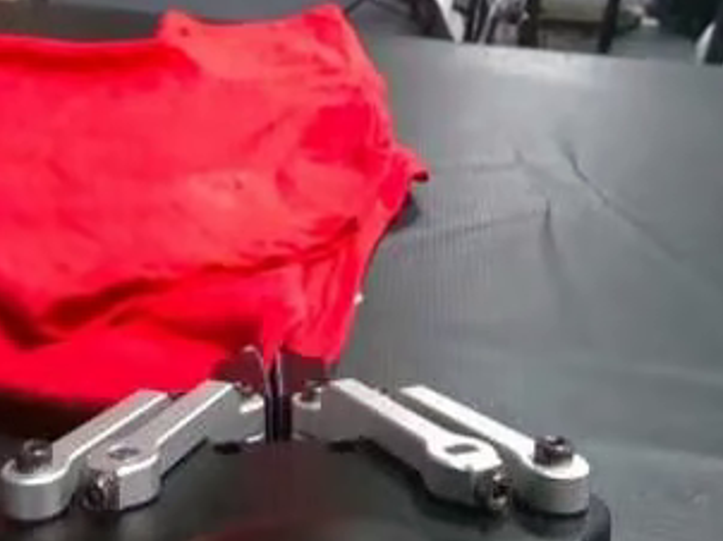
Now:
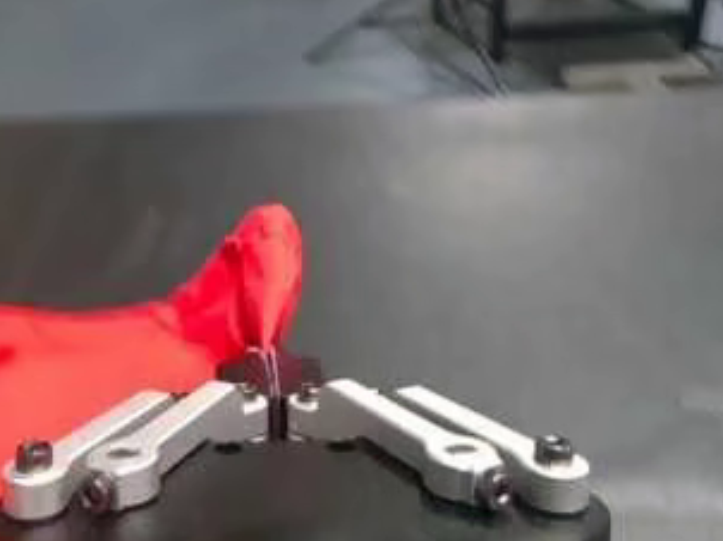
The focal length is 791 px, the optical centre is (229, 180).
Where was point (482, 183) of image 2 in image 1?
[441, 72]
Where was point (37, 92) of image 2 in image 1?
hidden
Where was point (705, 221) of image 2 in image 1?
[569, 102]
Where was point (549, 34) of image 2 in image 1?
hidden
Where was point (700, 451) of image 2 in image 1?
[523, 171]
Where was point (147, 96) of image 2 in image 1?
hidden
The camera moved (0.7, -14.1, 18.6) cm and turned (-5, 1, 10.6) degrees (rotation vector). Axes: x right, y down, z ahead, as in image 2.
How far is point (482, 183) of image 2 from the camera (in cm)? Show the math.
In image 1: (441, 72)
Lens distortion: small
Corrected for the turn = (441, 72) rotated by (5, -1, -10.6) degrees = (400, -35)
Disparity in y = -35 − 183 = -218 px
Pixels from centre = -35 − 180 = -215 px
Depth = (focal length × move down − pixels from centre × move ahead) / disparity = (791 × (-14.1) − (-215) × 18.6) / (-218) = (-11153.1 − (-3999)) / (-218) = -7154.1 / (-218) = 32.8 cm
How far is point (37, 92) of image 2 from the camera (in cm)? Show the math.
In image 1: hidden, so can't triangulate
Depth ≈ 244.0 cm
